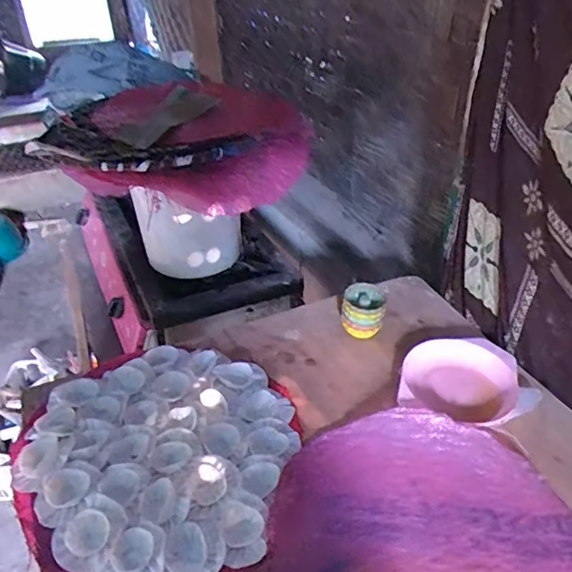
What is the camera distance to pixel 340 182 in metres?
1.366

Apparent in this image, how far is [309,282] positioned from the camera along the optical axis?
1.434m

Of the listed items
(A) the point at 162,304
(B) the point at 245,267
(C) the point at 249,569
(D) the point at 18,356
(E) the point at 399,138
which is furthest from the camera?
(D) the point at 18,356

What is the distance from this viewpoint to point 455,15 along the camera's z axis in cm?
91.1

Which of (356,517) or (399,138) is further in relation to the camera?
(399,138)

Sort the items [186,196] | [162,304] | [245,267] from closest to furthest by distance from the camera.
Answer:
1. [186,196]
2. [162,304]
3. [245,267]

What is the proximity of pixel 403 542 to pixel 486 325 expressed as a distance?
389mm

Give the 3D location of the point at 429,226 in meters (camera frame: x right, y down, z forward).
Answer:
(0.308, -0.127, 1.130)

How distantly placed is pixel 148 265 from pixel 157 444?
50.1 cm

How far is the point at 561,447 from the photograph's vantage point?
64.0 cm

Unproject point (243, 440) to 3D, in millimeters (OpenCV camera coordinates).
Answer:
(-50, 183, 622)

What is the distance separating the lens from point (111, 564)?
516 millimetres

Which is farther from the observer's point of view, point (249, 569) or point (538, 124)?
point (538, 124)

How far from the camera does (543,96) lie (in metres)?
0.624

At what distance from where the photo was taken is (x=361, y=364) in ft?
2.479

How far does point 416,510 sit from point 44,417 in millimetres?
451

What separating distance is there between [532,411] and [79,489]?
0.551 metres

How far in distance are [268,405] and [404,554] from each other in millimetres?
232

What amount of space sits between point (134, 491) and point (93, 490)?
4.4cm

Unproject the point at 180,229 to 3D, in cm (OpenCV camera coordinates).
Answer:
(-19.2, -10.3, 95.8)

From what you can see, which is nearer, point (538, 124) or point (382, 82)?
point (538, 124)

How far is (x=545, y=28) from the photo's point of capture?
60.3 cm

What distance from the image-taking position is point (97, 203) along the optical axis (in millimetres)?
1300
